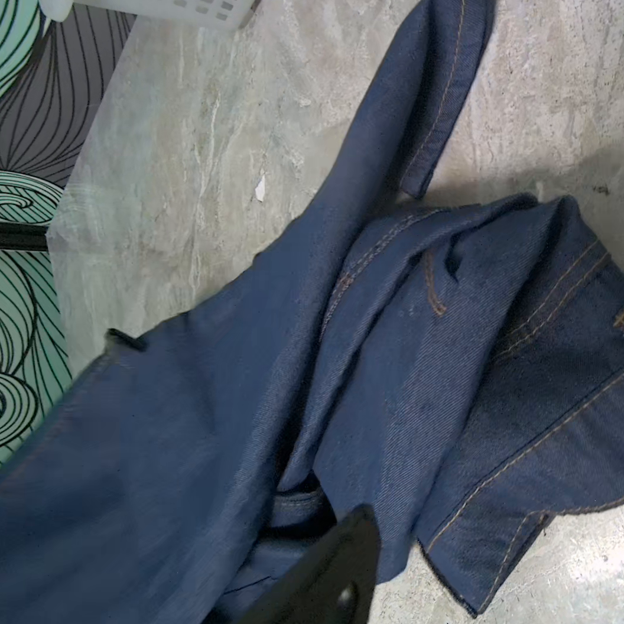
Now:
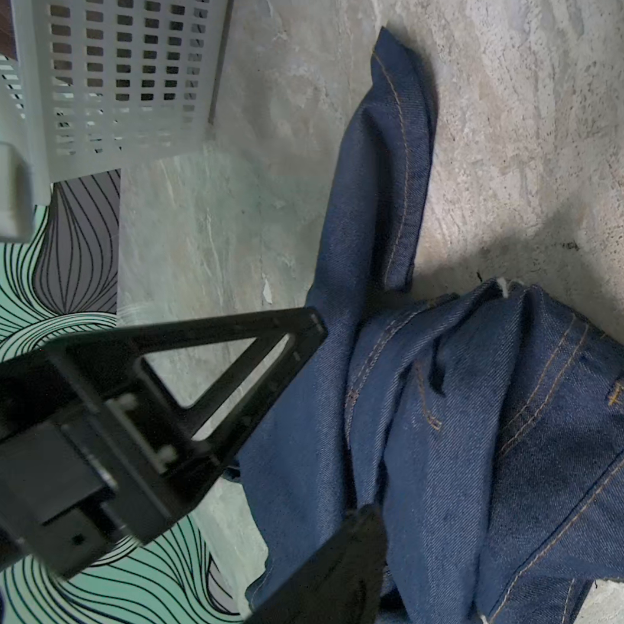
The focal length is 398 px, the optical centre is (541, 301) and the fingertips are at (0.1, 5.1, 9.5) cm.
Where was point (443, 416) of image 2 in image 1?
[450, 301]
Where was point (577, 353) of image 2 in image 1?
[594, 269]
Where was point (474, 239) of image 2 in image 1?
[506, 169]
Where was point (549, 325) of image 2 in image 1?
[576, 237]
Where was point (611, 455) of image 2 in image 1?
[607, 372]
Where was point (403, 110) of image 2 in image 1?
[465, 12]
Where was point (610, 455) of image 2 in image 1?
[605, 372]
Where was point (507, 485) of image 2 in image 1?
[492, 391]
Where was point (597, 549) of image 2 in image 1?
[571, 464]
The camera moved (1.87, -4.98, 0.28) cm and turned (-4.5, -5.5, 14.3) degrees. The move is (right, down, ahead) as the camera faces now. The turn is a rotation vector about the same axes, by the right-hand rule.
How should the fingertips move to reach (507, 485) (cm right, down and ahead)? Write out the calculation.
Match in image 1: (492, 391)
Lens distortion: small
Corrected for the turn = (492, 391) rotated by (4.5, 5.5, -14.3) degrees = (550, 363)
Disparity in y = 363 - 485 = -122 px
Pixels from centre = 363 - 301 = 62 px
Depth = (focal length * move down - pixels from centre * move ahead) / disparity = (398 * (-4.98) - 62 * 0.28) / (-122) = (-1982.04 - 17.36) / (-122) = -1999.4 / (-122) = 16.4 cm
Right of the camera: about -1.4 cm
Down from the camera: about 7.1 cm
From the fingertips = (right, down, depth) - fingertips = (-1.4, 7.1, 16.4) - (0.1, 5.1, 9.5) = (-1.5, 2.0, 6.9) cm
Between the fingers? no
